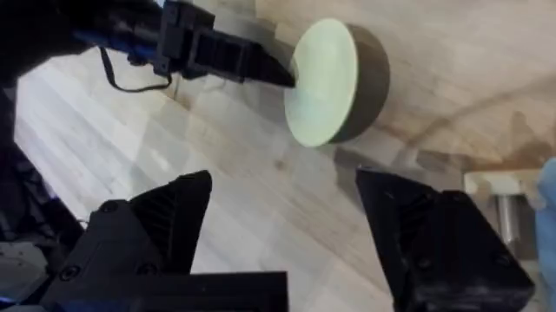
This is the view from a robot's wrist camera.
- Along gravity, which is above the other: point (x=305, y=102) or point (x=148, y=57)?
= point (x=148, y=57)
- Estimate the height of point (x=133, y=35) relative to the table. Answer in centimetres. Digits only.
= 12
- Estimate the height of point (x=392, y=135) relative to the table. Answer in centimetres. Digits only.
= 0
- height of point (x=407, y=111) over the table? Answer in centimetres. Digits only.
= 0
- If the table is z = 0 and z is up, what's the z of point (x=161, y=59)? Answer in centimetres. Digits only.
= 12
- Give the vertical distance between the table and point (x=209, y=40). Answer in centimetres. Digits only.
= 9
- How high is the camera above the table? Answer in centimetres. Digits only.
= 29
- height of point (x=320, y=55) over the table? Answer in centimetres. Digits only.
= 2
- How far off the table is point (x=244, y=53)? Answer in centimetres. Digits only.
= 7
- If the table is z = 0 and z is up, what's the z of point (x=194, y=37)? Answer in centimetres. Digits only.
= 10
